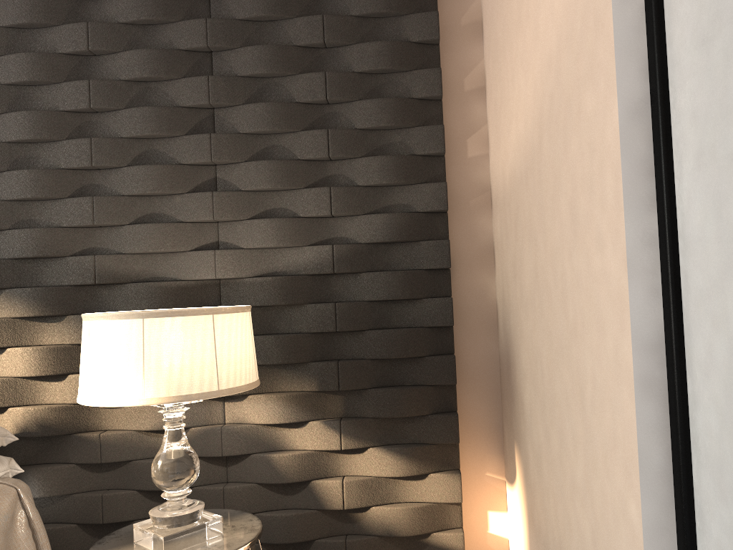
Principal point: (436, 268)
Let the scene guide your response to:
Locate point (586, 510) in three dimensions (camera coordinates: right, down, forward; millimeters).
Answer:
(250, 401, 1047)

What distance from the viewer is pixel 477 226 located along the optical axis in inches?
89.0

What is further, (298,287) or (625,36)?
(298,287)

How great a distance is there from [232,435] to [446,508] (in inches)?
30.1

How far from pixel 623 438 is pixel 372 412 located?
1.42 meters

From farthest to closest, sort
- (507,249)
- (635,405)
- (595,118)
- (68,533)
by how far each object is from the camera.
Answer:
(68,533), (507,249), (595,118), (635,405)

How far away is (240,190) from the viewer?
217 centimetres

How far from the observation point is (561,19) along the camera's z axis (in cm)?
106

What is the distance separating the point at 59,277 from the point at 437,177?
1.33 metres

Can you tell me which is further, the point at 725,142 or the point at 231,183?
the point at 231,183

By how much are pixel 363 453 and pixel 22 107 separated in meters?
1.67

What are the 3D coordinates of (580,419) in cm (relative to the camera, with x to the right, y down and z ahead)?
(24, 25, 106)

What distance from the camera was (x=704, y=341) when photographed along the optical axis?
0.69m

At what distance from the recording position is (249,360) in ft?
5.65

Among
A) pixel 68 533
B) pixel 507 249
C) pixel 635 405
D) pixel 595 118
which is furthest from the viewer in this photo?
pixel 68 533

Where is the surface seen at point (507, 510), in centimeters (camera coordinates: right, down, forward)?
(25, 85, 222)

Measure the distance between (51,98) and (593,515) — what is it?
219cm

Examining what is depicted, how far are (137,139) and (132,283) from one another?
0.50 meters

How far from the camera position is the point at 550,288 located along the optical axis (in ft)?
4.13

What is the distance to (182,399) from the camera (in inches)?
60.7

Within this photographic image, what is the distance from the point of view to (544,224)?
1.29m

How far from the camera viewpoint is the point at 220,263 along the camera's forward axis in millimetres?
2134

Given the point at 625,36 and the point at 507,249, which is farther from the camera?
the point at 507,249
